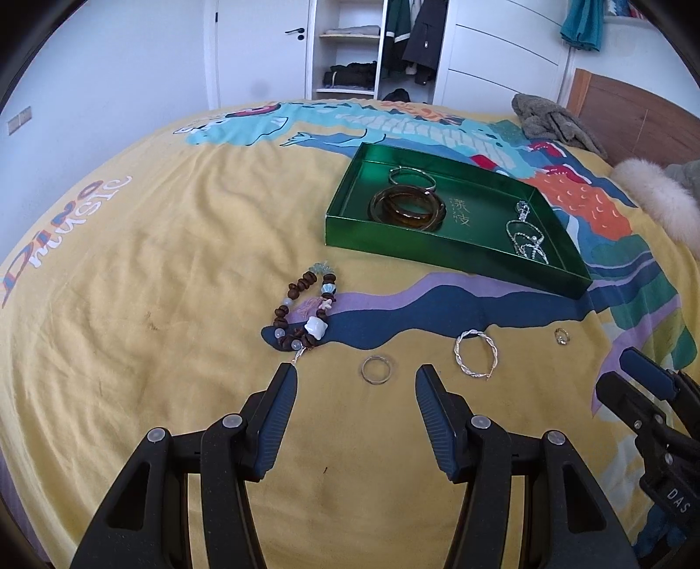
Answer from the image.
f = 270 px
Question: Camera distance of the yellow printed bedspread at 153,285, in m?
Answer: Approximately 0.206 m.

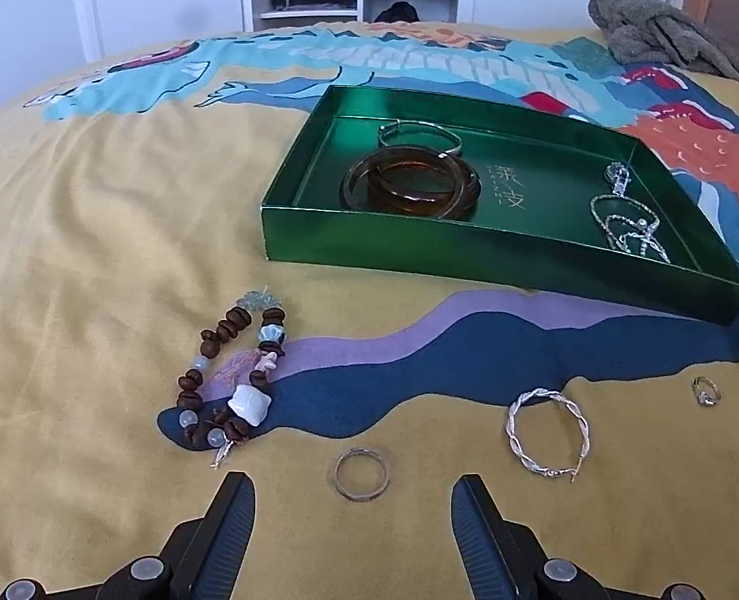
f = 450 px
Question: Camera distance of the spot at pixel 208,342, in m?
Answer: Approximately 0.191 m.

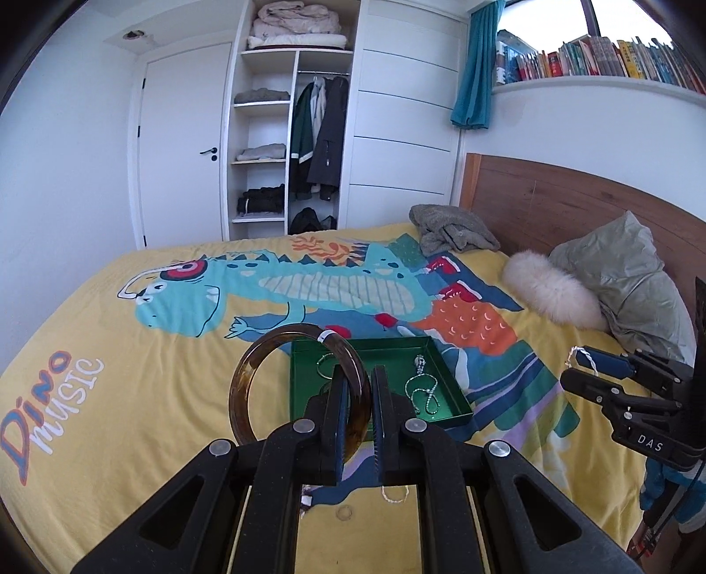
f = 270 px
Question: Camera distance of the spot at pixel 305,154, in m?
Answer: Approximately 1.473 m.

